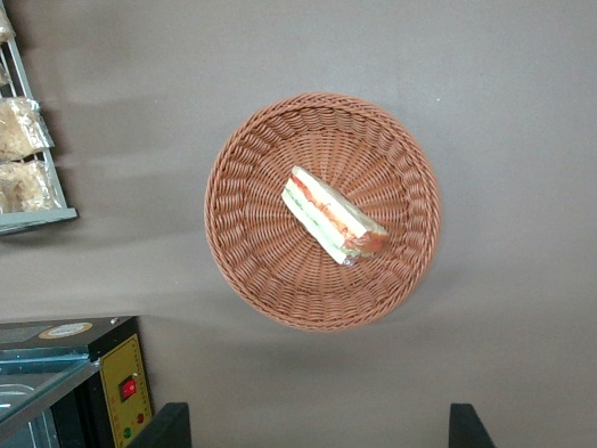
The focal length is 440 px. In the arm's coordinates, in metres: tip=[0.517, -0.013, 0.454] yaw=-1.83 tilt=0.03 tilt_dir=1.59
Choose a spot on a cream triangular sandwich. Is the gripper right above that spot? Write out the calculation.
Cream triangular sandwich: at (346, 234)
Going straight down, the gripper lands at: (352, 264)
Gap right in the picture: about -0.007 m
Gap up in the picture: about 0.033 m
Picture right, in the arm's axes = (cos(yaw), sin(yaw)) = (cos(-1.83), sin(-1.83)) = (-0.256, -0.967)
Picture up, in the arm's axes = (-sin(yaw), cos(yaw)) = (0.967, -0.256)
Move = gap right * picture right + gap up * picture up = -0.007 * (-0.256, -0.967) + 0.033 * (0.967, -0.256) = (0.034, -0.002) m
Goal = tip + move = (0.517, -0.013) + (0.034, -0.002) = (0.551, -0.015) m
Distance to move = sqrt(0.034^2 + (-0.002)^2) = 0.034 m
Lined up (within 0.02 m)? 0.034 >= 0.02, so no
